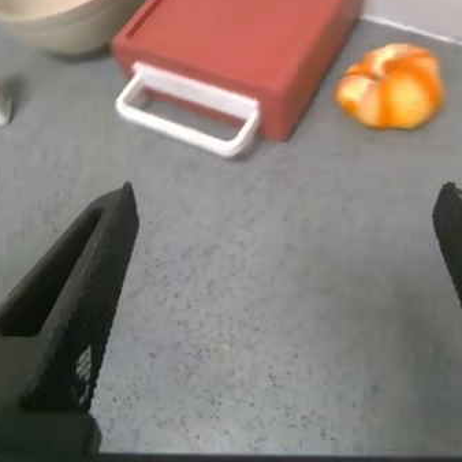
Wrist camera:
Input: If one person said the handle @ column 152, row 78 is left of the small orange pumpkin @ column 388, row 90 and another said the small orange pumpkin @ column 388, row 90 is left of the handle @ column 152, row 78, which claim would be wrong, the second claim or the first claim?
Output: The second claim.
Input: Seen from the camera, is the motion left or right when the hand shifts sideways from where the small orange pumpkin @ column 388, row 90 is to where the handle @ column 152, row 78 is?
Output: Left.
